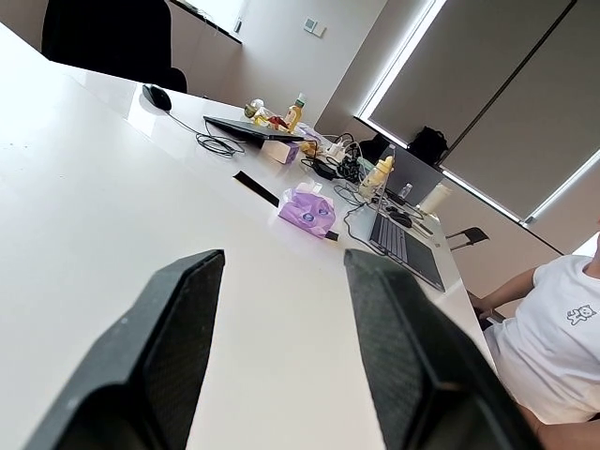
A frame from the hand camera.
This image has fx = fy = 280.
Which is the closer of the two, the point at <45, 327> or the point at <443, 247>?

point at <45, 327>

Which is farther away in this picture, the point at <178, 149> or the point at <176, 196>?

point at <178, 149>

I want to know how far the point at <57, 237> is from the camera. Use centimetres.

30.0

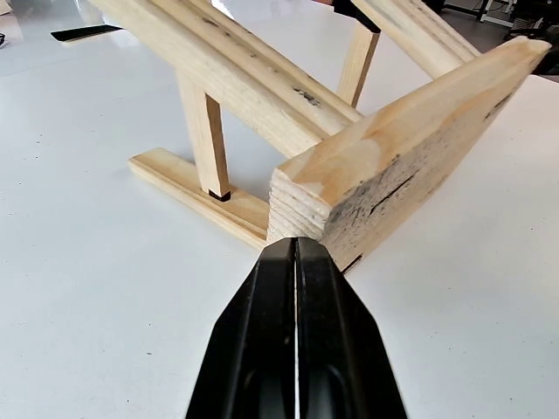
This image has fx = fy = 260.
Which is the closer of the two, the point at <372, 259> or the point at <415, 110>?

point at <415, 110>

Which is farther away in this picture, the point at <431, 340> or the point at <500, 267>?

point at <500, 267>

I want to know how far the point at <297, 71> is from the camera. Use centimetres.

14.0

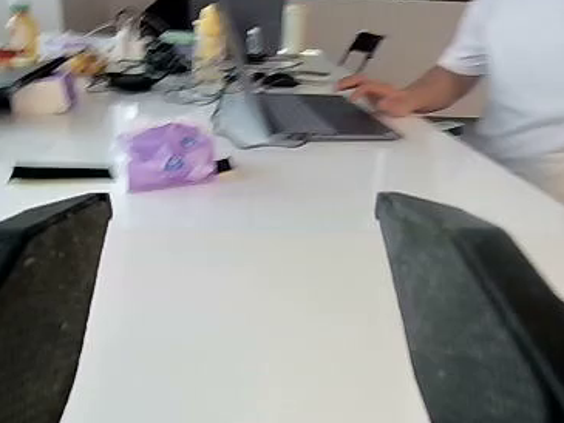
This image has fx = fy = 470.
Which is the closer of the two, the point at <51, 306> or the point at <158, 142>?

point at <51, 306>

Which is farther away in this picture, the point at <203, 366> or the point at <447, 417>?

point at <203, 366>

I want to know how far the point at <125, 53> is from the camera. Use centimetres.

125.6

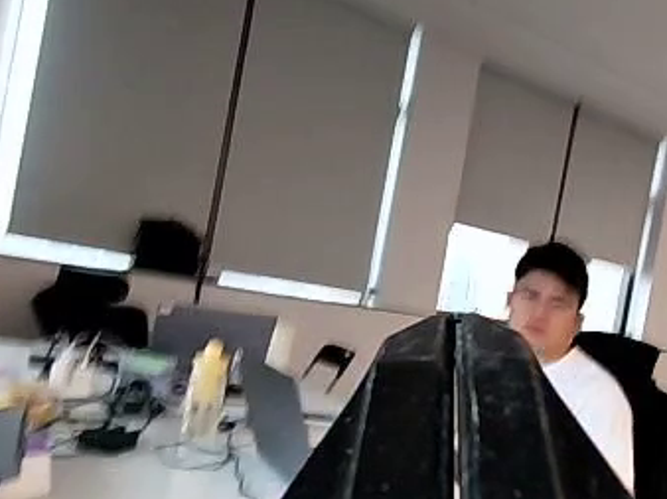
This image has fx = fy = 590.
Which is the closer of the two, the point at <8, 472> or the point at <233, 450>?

point at <8, 472>

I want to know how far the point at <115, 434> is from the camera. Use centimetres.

116.4

